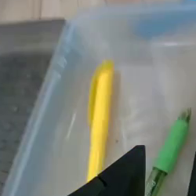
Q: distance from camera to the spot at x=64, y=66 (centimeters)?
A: 20.2 cm
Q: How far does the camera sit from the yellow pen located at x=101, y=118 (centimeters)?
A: 18.4 cm
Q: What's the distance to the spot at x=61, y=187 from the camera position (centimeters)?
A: 18.4 cm
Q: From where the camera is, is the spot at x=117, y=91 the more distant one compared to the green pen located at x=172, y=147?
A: yes
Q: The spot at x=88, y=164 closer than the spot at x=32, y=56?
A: yes
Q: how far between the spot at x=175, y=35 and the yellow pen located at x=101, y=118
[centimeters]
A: 8.5 cm
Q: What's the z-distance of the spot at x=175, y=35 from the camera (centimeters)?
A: 19.2 cm
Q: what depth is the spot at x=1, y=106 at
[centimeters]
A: 26.0 cm
